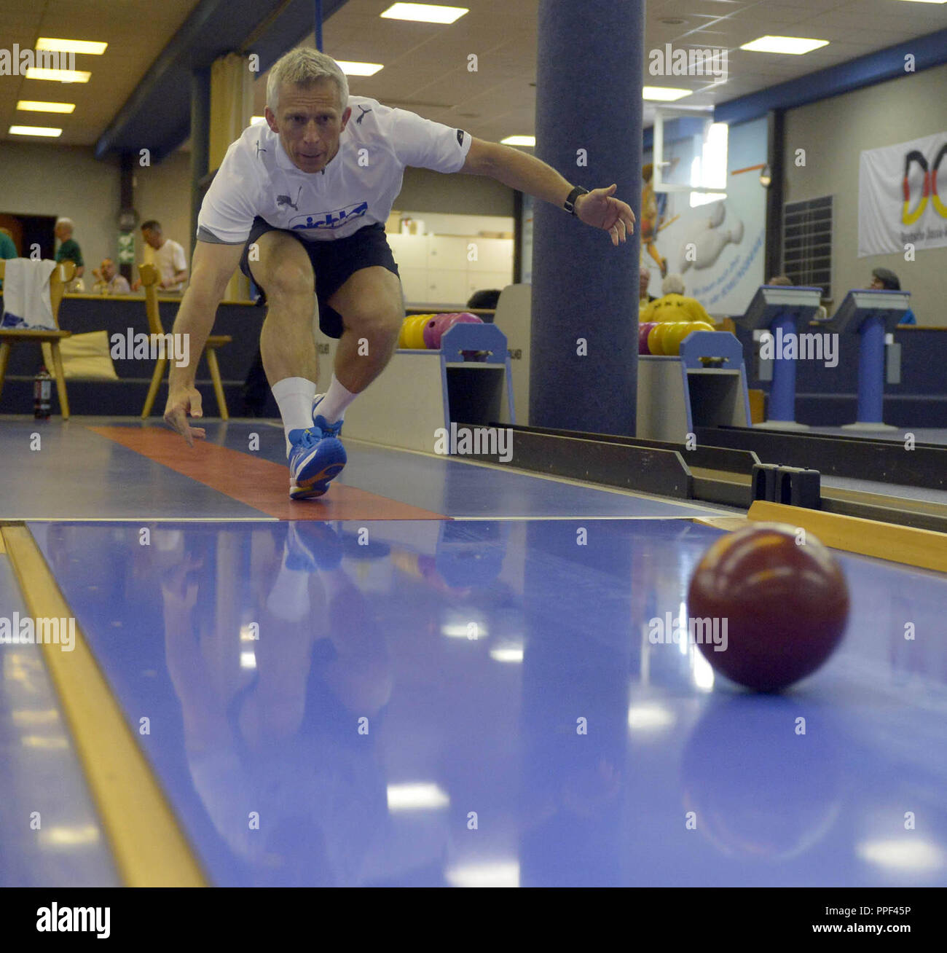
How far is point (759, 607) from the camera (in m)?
1.620
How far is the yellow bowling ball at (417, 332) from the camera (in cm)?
674.0
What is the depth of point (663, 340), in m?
6.246
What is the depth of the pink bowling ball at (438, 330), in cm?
637.1
